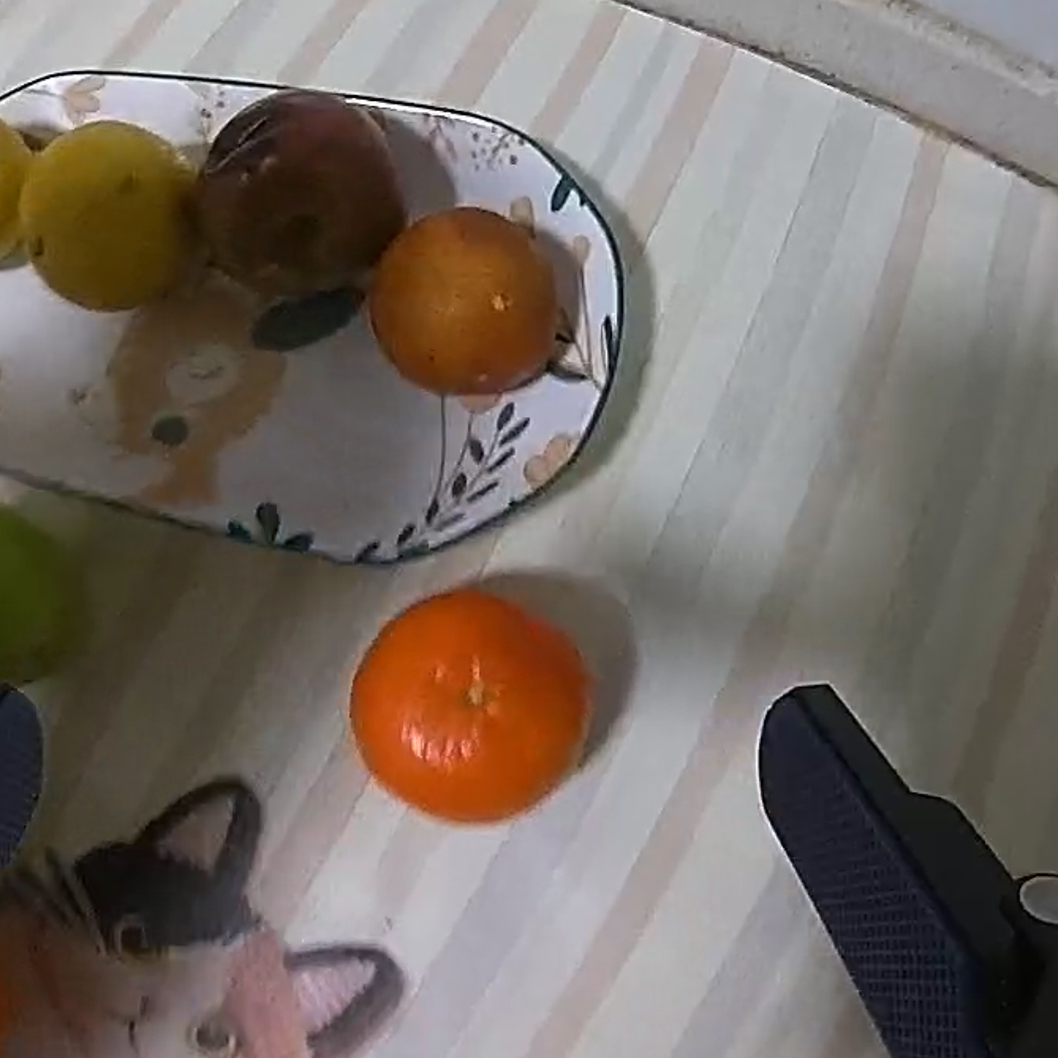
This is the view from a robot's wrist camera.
Prompt: If the aim is to nudge the tangerine at (468, 706) so it ends up nearer the dark red fruit at (302, 215), should the gripper contact the tangerine at (468, 706) on its right or left side from the camera's perspective?
Response: right

Prompt: Would shifting the orange at (465, 298) a little to the right in the picture bring it closer to the dark red fruit at (302, 215) there?
Response: no

Prompt: In pixel coordinates where y counts downward from the top row, which of the dark red fruit at (302, 215) or the tangerine at (468, 706) has the smaller y value?
Response: the dark red fruit

